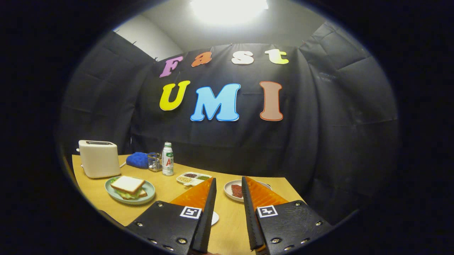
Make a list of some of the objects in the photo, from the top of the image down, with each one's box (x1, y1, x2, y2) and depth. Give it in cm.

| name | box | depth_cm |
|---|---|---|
| colorful letter cutout | [265, 49, 289, 64] | 72.4 |
| colorful letter cutout | [231, 51, 254, 64] | 80.2 |
| colorful letter cutout | [191, 52, 212, 67] | 89.6 |
| colorful letter cutout | [159, 56, 183, 78] | 98.1 |
| colorful letter cutout | [160, 80, 190, 110] | 89.0 |
| colorful letter cutout | [260, 81, 283, 121] | 69.1 |
| colorful letter cutout | [190, 84, 241, 121] | 75.6 |
| white bottle | [162, 142, 174, 176] | 53.3 |
| blue cloth | [126, 152, 148, 169] | 51.6 |
| glass cup | [147, 152, 162, 172] | 54.2 |
| white divided tray | [176, 172, 212, 186] | 48.0 |
| white round plate | [224, 180, 272, 203] | 43.5 |
| red meat slice | [231, 185, 243, 198] | 42.5 |

